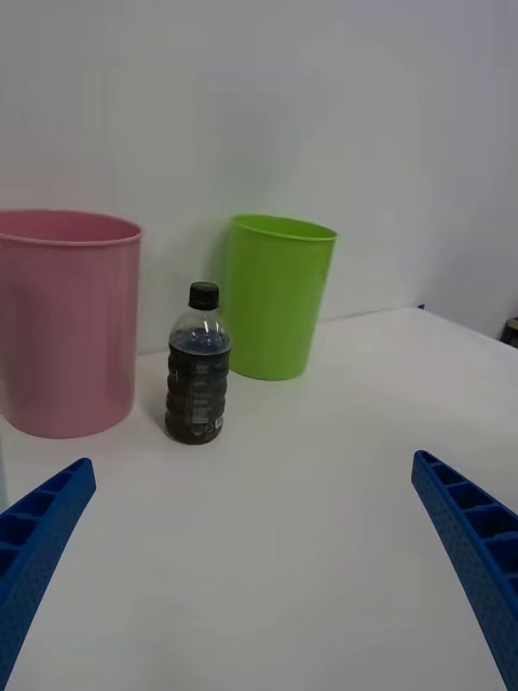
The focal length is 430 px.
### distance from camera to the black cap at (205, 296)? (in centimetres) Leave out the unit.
43.2

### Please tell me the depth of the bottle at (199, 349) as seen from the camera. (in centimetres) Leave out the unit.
44.0

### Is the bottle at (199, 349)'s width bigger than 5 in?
No.

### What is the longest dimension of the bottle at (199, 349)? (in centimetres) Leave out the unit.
18.5

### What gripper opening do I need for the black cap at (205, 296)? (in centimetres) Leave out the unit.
3.0

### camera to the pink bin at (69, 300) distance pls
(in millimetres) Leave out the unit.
403

